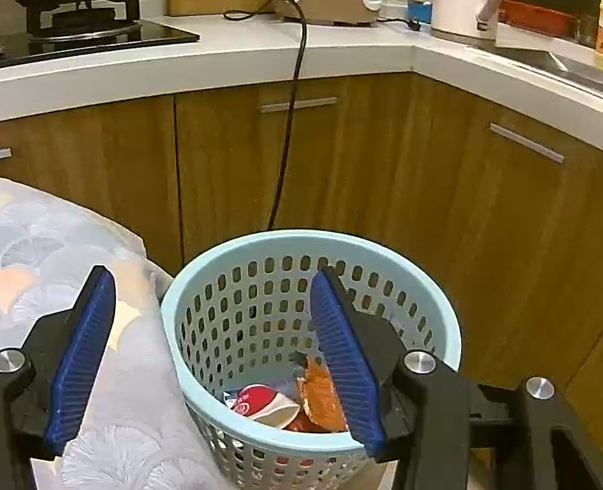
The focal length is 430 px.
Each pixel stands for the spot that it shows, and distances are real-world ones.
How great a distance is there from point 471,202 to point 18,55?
767 millimetres

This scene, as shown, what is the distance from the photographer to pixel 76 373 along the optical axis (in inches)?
3.18

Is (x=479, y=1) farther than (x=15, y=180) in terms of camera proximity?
Yes

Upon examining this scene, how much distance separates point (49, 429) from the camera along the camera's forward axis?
0.205 feet

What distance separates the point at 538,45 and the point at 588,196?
0.63 meters

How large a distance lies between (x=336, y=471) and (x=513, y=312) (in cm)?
48.2

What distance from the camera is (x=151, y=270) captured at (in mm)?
352

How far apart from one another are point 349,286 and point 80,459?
0.36 m

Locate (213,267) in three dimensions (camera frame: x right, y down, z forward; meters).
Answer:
(-0.089, 0.024, 0.437)

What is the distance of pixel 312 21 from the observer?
844 millimetres

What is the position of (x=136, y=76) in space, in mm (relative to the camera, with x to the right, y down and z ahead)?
(-201, -207, 476)

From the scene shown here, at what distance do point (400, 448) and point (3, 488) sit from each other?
2.65 inches

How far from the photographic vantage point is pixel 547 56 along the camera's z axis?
0.85m

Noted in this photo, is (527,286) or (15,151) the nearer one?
(15,151)

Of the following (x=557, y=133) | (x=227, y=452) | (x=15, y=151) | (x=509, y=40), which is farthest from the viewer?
(x=509, y=40)

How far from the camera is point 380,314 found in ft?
1.60

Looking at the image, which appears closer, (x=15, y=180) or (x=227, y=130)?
(x=15, y=180)

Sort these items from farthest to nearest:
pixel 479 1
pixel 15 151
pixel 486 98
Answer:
1. pixel 479 1
2. pixel 486 98
3. pixel 15 151

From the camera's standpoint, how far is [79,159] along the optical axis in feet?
1.65

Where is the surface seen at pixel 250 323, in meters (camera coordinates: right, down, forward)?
(-0.058, 0.096, 0.516)

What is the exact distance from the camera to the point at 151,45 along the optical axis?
53.8 cm

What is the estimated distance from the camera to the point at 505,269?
0.69 meters

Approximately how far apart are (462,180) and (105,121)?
1.934 ft
